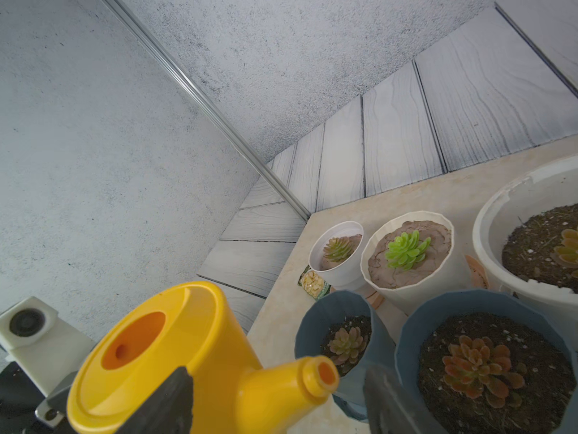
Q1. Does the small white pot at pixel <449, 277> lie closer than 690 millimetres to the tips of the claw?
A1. Yes.

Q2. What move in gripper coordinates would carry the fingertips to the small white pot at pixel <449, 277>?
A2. It's 210 millimetres right, 96 millimetres down and 187 millimetres forward.

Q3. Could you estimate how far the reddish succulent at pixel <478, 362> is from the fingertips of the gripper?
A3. 239 millimetres in a straight line.

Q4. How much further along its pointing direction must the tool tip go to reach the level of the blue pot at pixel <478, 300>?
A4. Approx. 140 millimetres.

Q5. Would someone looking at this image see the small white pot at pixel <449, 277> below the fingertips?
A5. No.

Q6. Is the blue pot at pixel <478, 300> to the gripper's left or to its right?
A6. The answer is right.

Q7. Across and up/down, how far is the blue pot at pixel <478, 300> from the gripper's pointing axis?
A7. The in-plane displacement from the gripper axis to the blue pot at pixel <478, 300> amounts to 210 millimetres right and 89 millimetres down.

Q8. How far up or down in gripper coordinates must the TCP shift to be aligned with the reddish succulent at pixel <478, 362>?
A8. Shift 117 millimetres down.

